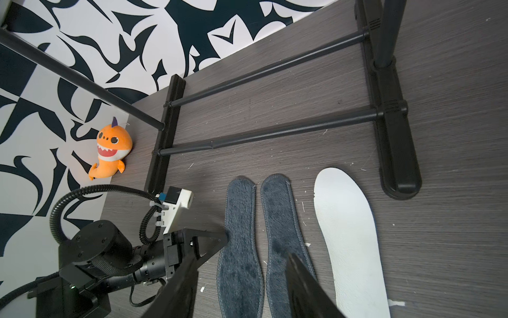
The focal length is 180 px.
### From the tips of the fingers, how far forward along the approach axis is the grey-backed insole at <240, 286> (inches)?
around 5.1 in

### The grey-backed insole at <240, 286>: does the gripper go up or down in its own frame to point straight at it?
down

